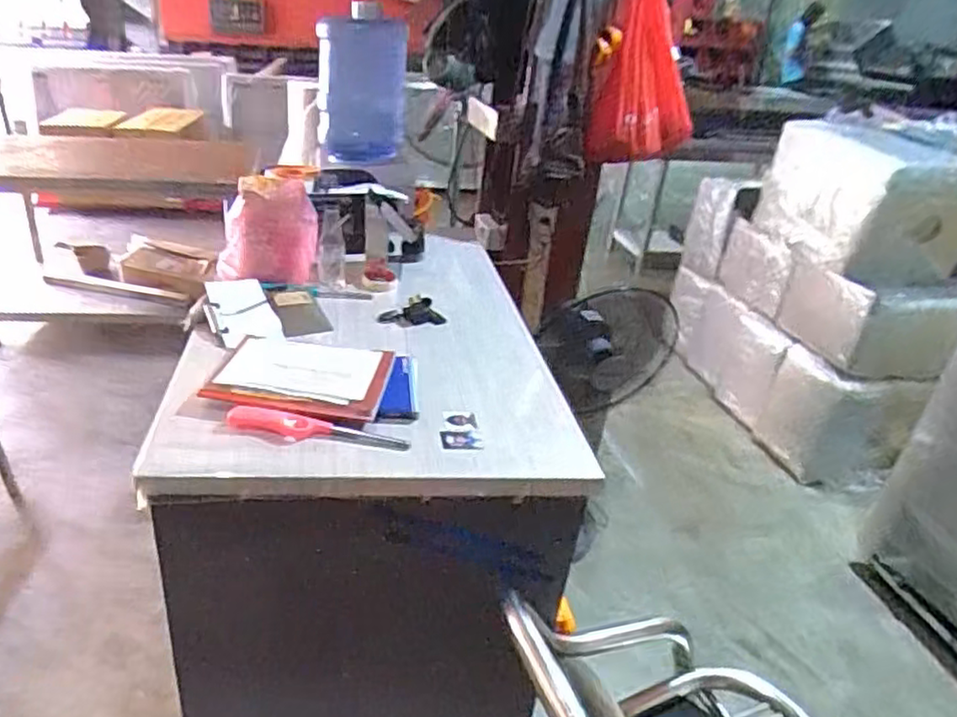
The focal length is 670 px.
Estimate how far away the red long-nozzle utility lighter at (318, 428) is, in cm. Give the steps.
Edge pixels: (228, 411), (406, 450)
True span ≈ 27.3 cm
Apparent span = √((406 − 228)² + (450 − 411)²) = 182 px
Distance = focal length × true span / apparent span = 670 × 27.3 / 182 = 100.5 cm
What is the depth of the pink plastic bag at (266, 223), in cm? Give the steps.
Edge pixels: (266, 175), (266, 282)
True span ≈ 23.2 cm
Apparent span = 282 − 175 = 107 px
Distance = focal length × true span / apparent span = 670 × 23.2 / 107 = 145.3 cm
